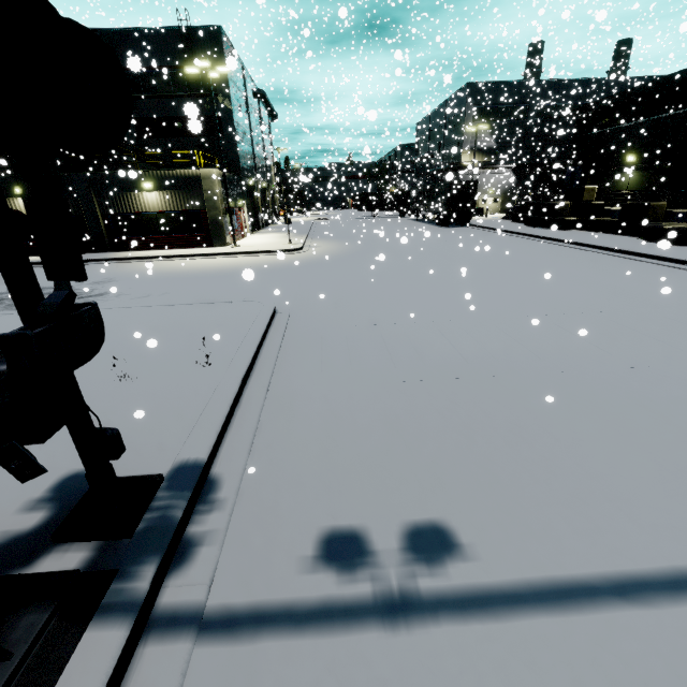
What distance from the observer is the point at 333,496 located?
12.3 ft

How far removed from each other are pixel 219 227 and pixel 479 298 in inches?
756

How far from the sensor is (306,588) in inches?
113

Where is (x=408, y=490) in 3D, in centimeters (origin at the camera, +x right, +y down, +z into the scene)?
(71, 161, 378)

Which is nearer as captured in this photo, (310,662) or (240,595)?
(310,662)

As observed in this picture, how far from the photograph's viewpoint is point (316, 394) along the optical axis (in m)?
5.74

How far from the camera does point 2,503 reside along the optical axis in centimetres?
350

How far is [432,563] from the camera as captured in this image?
3027 mm

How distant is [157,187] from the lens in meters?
22.5

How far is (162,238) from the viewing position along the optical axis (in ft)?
77.8

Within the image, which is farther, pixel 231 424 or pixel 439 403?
pixel 439 403

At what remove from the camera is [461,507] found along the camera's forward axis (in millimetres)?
3553

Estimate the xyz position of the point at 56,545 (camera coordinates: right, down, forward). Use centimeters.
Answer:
(-253, 178, 303)

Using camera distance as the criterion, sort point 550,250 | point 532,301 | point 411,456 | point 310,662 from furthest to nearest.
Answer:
point 550,250
point 532,301
point 411,456
point 310,662

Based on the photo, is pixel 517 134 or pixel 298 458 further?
pixel 517 134

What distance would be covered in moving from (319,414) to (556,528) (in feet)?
10.3

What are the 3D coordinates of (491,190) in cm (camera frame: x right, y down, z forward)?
(1981, -2053, 4609)

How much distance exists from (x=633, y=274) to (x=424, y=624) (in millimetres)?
14952

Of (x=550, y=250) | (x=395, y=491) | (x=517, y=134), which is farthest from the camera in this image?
(x=517, y=134)

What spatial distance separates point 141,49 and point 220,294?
88.1 feet

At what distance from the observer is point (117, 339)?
25.5ft

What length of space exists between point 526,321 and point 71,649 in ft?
30.5

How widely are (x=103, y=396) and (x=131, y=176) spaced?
438cm
